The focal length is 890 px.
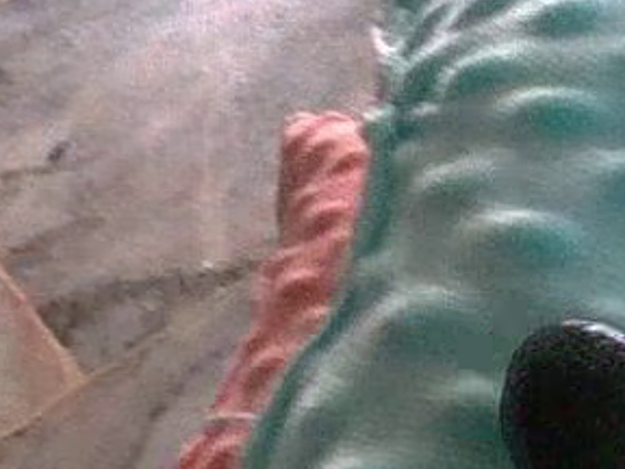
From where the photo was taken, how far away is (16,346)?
559 millimetres

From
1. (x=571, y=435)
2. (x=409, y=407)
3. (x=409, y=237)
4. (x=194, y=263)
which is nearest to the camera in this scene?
(x=571, y=435)

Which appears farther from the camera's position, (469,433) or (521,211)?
(521,211)

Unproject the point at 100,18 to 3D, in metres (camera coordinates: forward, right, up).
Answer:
(0.747, -0.182, 0.184)

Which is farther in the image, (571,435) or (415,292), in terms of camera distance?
(415,292)

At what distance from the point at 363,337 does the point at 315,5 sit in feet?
2.467

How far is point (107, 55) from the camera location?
726 mm

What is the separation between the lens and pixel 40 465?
1.709ft

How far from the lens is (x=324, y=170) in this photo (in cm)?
27.9

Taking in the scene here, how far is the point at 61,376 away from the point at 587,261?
0.484 m

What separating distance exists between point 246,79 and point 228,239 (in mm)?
170

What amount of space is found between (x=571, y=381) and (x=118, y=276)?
546 millimetres

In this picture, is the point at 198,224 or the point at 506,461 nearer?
the point at 506,461

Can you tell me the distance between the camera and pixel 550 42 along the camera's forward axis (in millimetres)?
160

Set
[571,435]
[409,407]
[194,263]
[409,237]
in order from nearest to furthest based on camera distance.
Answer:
[571,435] → [409,407] → [409,237] → [194,263]

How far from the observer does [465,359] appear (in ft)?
0.394

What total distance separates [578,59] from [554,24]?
11 millimetres

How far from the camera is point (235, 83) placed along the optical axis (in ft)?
2.485

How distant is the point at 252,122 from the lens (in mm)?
739

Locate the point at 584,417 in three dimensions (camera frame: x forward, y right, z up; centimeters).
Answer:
(9.1, 2.7, -1.8)

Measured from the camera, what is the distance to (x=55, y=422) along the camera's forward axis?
54.0cm

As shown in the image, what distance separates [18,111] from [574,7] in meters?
0.573

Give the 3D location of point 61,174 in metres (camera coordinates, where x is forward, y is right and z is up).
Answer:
(0.645, -0.188, 0.045)
